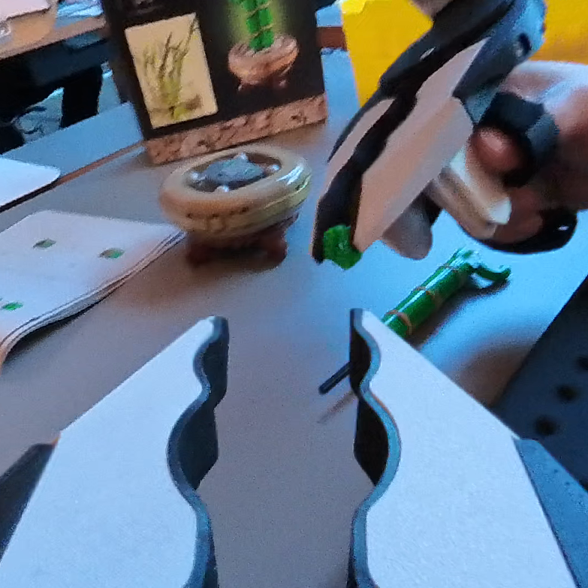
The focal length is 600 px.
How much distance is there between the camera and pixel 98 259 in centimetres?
46.2

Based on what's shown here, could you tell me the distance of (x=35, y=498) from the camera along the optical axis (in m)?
0.081

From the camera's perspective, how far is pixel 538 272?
360 millimetres

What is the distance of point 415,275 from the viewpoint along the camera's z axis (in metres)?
0.378

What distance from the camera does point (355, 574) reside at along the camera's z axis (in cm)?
6.9

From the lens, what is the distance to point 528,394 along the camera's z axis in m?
0.244

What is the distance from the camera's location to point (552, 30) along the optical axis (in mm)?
531

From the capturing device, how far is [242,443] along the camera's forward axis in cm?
27.4
